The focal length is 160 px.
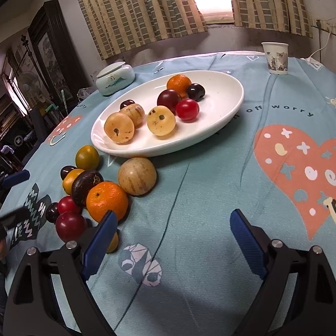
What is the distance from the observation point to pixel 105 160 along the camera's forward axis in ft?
0.757

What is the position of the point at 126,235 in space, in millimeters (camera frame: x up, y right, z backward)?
(-66, -41, -142)

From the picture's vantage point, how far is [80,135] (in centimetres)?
32.2

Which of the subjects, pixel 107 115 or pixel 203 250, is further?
pixel 107 115

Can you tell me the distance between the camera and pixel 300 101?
182 mm

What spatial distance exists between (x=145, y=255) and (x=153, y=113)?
6.20 inches

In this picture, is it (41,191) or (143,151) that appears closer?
(143,151)

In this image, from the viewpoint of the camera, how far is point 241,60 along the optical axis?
14.25 inches

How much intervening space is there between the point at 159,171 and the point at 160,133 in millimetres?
49

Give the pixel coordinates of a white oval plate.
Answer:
(226, 103)

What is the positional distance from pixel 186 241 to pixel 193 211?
1.12 inches

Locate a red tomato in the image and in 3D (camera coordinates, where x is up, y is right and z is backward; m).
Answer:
(187,109), at (0.078, 0.025, -0.199)

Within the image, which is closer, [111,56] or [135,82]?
[135,82]

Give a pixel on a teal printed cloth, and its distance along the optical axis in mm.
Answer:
[293, 109], 176 mm

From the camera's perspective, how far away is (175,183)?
16.2cm

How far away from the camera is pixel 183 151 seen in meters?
0.186

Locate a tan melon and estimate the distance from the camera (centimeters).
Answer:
[136,176], 15.1 centimeters

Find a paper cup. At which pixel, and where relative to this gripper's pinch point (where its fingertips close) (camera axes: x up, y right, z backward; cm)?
(276, 61), offset (29.2, 24.7, -11.6)

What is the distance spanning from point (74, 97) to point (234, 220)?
175.9 cm

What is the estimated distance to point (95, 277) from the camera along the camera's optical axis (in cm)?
11.7

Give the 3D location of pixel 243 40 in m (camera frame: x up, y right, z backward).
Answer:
(0.796, 0.455, -0.661)

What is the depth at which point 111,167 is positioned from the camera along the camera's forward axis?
214 millimetres
